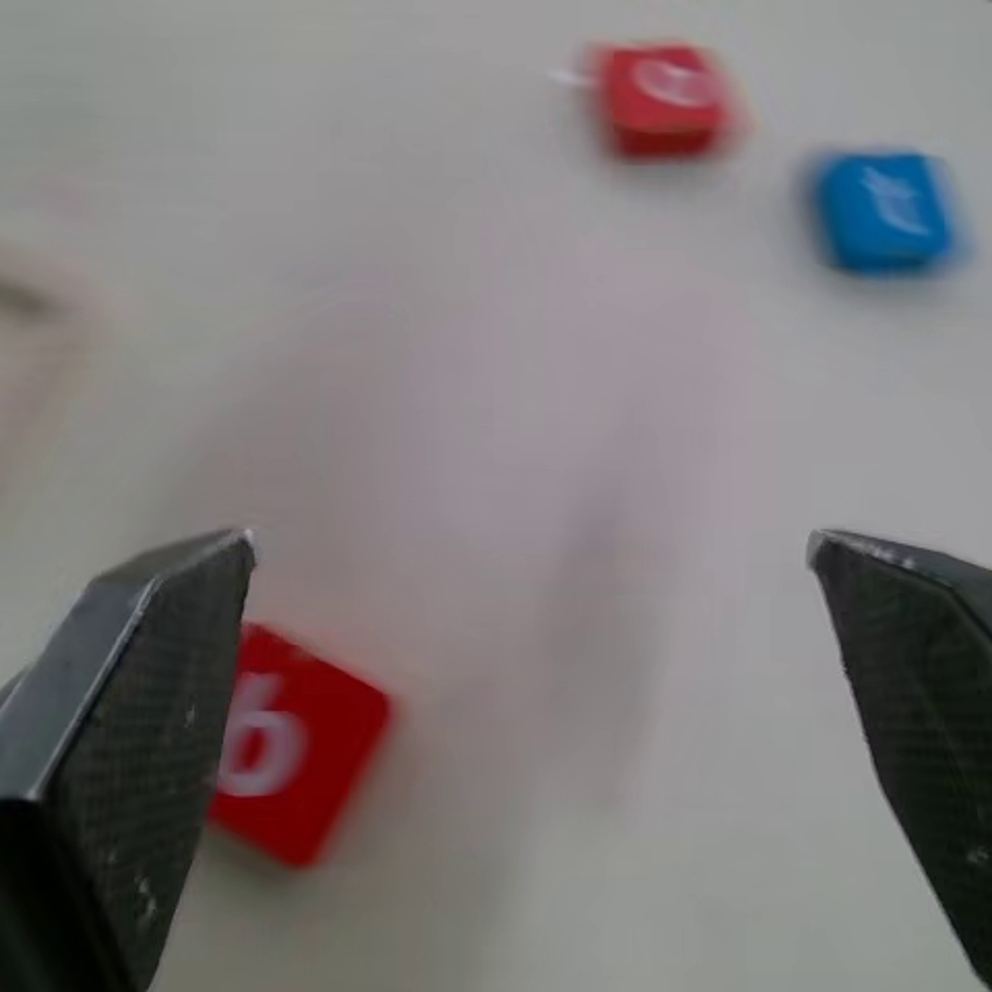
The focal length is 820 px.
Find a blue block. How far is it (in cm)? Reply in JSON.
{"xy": [887, 218], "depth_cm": 19.5}
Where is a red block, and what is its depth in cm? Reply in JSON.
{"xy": [304, 732], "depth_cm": 13.8}
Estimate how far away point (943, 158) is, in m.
0.215
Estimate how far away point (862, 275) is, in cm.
19.8
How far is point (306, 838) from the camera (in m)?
0.133
